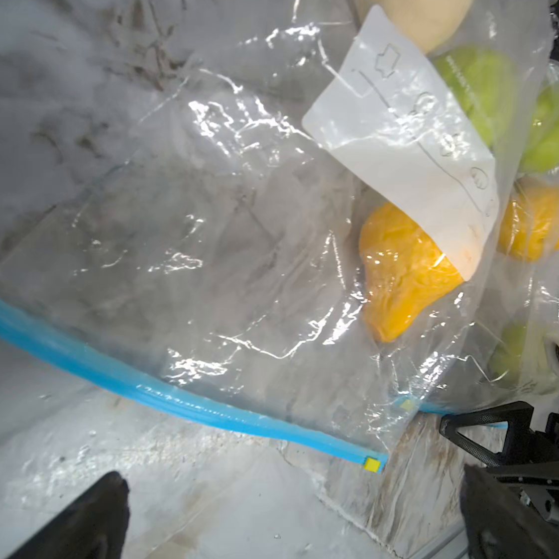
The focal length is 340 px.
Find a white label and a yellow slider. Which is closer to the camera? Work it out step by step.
White label: at (405, 140), depth ≈ 16.3 cm
Yellow slider: at (374, 465), depth ≈ 25.2 cm
Depths: 16.3 < 25.2
Closer to the camera: white label
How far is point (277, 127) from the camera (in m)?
0.187
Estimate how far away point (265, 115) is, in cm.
18.2
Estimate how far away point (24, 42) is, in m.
0.120
